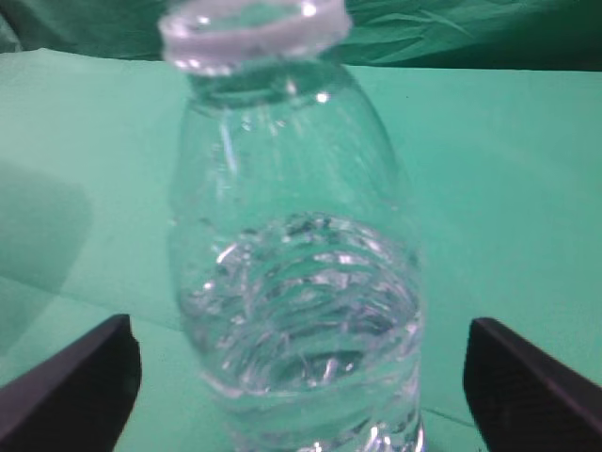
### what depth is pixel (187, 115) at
438 millimeters.

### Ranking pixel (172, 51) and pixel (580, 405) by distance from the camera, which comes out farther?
Pixel (172, 51).

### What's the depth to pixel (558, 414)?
82 millimeters.

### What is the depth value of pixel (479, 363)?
113 millimeters.

